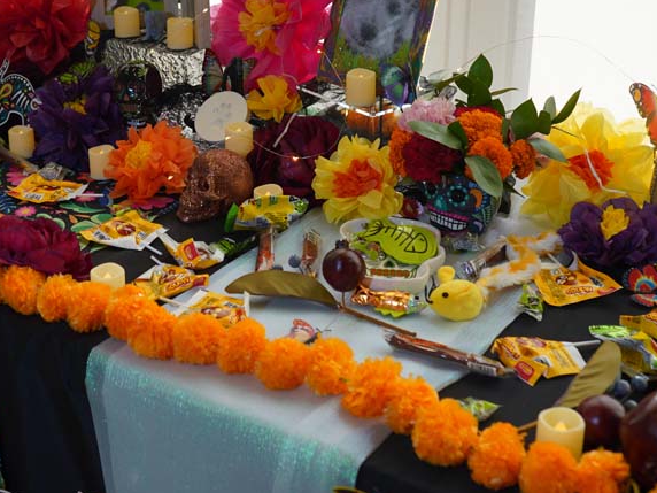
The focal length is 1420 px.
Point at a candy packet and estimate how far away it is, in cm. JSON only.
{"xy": [538, 356], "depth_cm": 137.5}
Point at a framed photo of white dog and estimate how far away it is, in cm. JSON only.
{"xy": [386, 7], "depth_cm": 177.9}
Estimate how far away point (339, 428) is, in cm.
131.1
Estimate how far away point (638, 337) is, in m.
1.384
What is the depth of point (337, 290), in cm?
149.4
